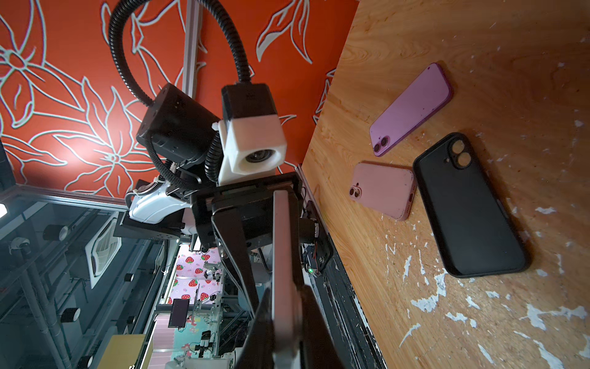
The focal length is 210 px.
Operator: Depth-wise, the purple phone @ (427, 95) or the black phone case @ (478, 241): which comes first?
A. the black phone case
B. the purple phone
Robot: A.
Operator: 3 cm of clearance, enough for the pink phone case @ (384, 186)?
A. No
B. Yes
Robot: A.
